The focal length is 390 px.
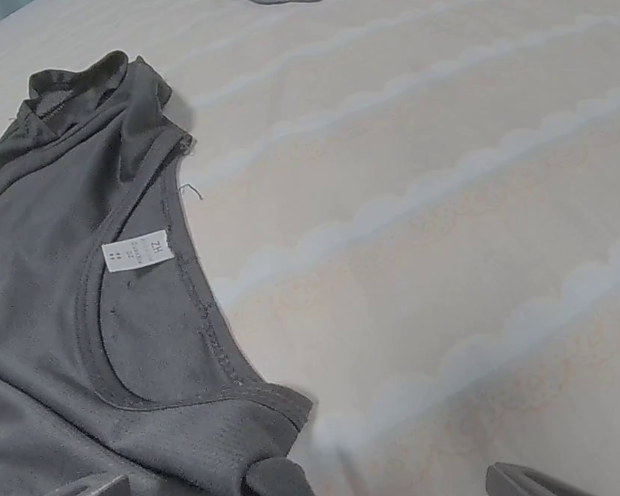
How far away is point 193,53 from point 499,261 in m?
0.289

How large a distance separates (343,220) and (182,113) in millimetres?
151

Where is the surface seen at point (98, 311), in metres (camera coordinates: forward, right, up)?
(0.167, -0.099, -0.029)

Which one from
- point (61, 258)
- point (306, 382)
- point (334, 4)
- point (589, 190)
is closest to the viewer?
point (306, 382)

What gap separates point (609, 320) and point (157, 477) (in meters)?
0.168

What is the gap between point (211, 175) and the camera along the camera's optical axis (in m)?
0.210

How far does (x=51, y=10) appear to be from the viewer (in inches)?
25.98

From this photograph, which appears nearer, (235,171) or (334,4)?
(235,171)

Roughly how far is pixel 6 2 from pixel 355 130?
164.0 cm

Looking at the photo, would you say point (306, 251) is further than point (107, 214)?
No

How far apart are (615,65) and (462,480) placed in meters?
0.265

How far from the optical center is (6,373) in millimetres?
155

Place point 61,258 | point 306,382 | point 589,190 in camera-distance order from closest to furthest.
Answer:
point 306,382
point 589,190
point 61,258

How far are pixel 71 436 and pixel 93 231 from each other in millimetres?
111

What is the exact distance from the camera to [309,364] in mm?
140

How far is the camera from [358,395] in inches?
5.13

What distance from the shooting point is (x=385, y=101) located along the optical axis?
21.7 centimetres

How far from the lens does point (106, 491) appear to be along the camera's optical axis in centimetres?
7.4

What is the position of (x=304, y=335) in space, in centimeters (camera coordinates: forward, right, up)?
(14.7, -0.2, -3.4)

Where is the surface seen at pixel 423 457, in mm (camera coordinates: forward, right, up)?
(114, 38, -68)

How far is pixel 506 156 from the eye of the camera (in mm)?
178

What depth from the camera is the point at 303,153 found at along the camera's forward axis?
0.205m

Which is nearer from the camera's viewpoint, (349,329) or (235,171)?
(349,329)
